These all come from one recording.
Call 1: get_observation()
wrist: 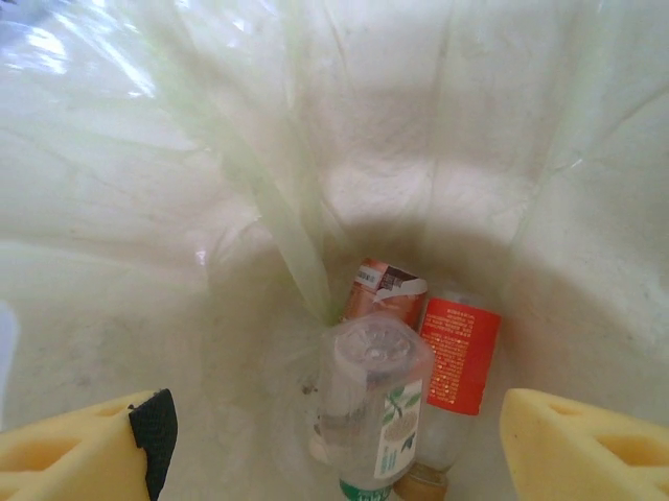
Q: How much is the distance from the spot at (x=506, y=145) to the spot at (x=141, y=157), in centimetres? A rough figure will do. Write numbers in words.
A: fifteen centimetres
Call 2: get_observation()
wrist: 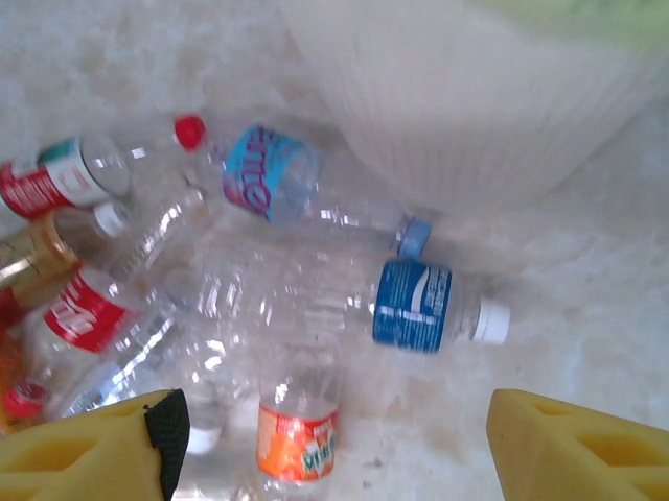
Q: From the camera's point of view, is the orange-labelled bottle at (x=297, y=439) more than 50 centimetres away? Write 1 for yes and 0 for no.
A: 0
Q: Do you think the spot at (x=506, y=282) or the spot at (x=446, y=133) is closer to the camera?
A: the spot at (x=446, y=133)
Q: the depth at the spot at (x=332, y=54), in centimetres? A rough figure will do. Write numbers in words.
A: eighteen centimetres
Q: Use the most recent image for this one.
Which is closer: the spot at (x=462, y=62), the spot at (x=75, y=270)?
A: the spot at (x=462, y=62)
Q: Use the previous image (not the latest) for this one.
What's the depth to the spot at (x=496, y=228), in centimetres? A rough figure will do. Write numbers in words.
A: twenty-three centimetres
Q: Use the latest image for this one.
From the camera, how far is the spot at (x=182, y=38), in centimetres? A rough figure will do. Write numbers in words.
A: forty-five centimetres
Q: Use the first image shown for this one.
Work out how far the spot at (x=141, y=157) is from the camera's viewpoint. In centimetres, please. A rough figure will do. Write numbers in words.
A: seventeen centimetres
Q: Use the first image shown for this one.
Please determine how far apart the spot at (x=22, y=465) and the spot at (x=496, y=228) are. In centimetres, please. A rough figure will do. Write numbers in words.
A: twenty-two centimetres
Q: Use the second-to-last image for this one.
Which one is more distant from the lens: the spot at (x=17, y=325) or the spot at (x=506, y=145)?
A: the spot at (x=506, y=145)
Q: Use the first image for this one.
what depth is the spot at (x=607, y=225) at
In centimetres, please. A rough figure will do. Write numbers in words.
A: sixteen centimetres
